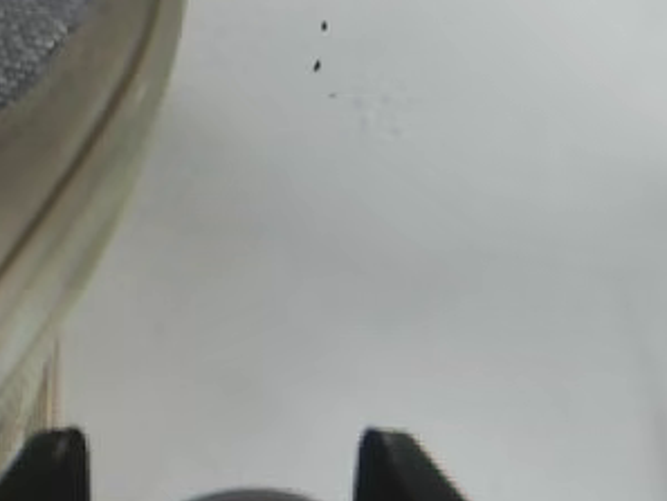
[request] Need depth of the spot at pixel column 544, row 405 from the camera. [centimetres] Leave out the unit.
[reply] 33.5
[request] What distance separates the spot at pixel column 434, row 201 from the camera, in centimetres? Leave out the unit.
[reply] 32.5
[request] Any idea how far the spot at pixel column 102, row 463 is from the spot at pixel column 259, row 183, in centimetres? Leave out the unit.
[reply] 8.8
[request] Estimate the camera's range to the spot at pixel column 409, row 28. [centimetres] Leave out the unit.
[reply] 32.2
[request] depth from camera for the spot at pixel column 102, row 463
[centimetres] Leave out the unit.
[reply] 29.5
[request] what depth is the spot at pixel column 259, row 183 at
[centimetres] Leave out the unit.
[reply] 30.8
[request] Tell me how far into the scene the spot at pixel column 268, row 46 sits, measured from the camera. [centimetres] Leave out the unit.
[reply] 30.9
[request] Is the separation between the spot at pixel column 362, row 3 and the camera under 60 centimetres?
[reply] Yes
